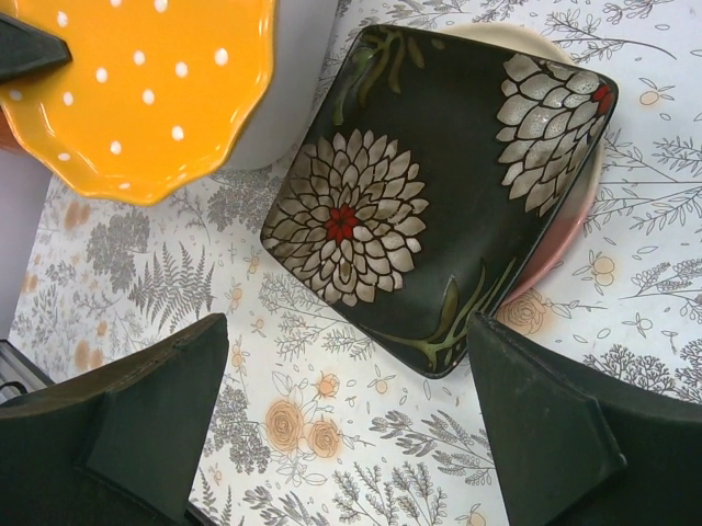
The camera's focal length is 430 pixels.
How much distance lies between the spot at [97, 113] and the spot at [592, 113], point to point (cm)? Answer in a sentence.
My estimate is 27.8 cm.
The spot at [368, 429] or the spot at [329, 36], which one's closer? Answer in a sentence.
Pretty sure it's the spot at [368, 429].
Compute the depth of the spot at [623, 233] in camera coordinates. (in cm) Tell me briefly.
Approximately 23.5 cm.
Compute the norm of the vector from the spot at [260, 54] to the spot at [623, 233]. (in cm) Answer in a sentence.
I get 21.4 cm.
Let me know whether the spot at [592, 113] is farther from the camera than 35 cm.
No.
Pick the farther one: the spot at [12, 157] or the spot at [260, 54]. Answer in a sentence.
The spot at [12, 157] is the more distant one.
